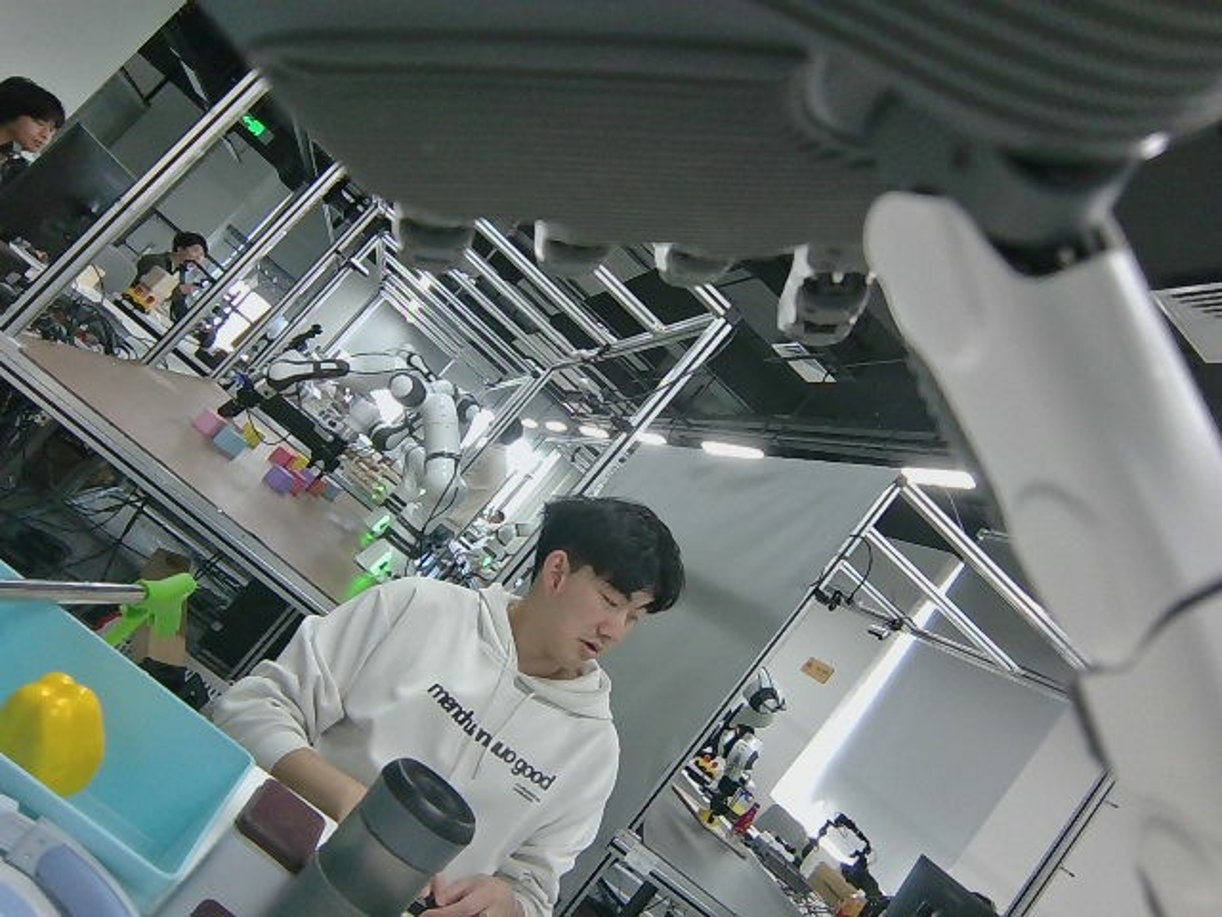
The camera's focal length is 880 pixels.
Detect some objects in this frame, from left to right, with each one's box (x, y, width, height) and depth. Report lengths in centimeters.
1. light blue plastic bin: [0, 600, 252, 313]; 74.0 cm
2. yellow bell pepper: [0, 672, 105, 123]; 62.1 cm
3. green clamp: [105, 573, 94, 73]; 90.4 cm
4. dark gray cylindrical cup: [271, 758, 204, 159]; 56.1 cm

